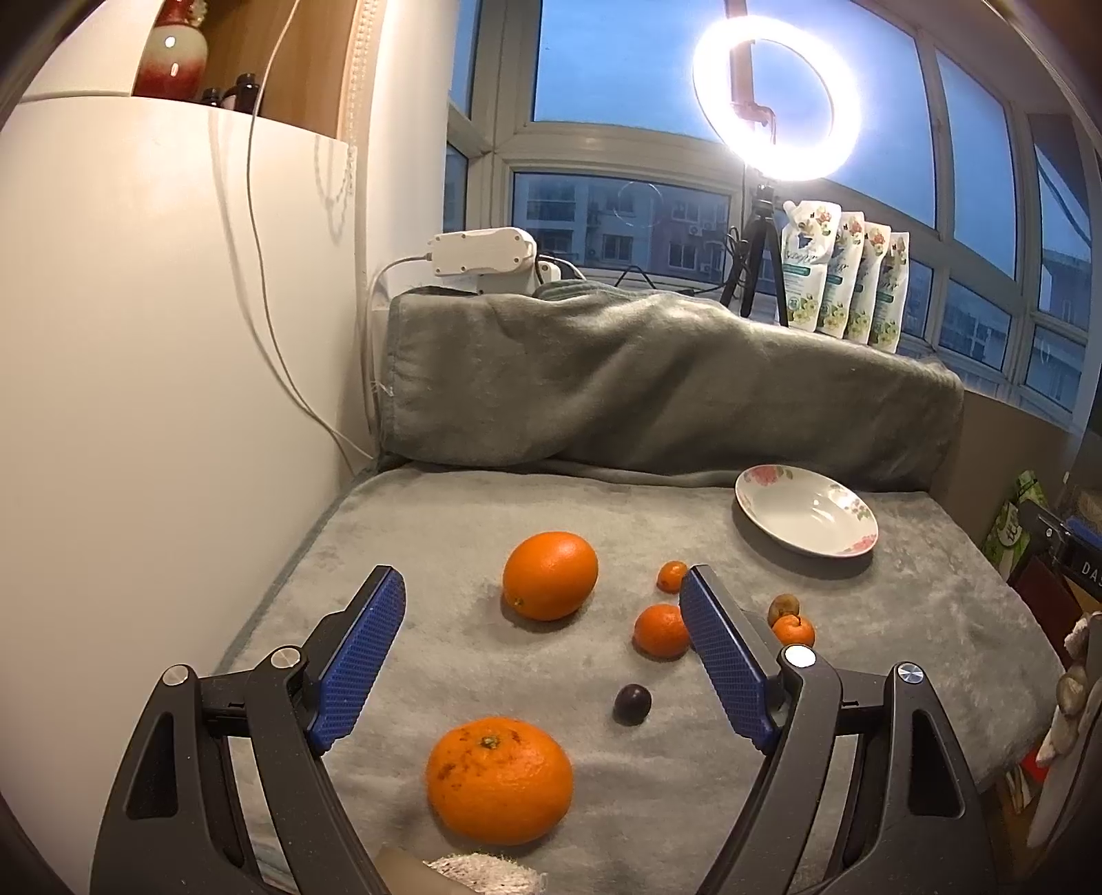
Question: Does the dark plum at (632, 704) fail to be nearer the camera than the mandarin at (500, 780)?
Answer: Yes

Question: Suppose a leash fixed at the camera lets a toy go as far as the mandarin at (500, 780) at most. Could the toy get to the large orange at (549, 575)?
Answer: No

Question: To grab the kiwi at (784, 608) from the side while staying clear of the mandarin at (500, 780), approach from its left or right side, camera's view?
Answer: Right

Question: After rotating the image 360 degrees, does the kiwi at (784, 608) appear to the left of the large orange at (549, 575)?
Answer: No

